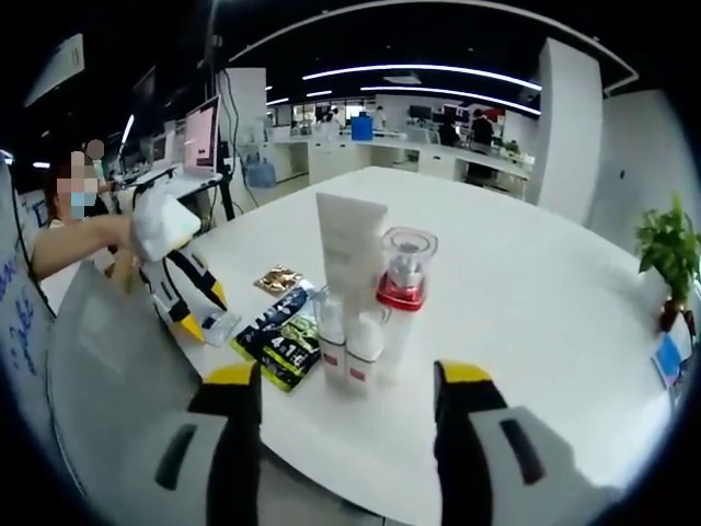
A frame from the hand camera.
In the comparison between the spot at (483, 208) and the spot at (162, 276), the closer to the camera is the spot at (162, 276).
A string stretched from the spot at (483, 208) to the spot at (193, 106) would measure 5121 millimetres.
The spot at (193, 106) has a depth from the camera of 3002 millimetres.
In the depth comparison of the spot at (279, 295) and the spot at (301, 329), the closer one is the spot at (301, 329).
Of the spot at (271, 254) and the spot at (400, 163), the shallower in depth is the spot at (271, 254).
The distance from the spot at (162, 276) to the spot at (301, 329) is 194 millimetres.
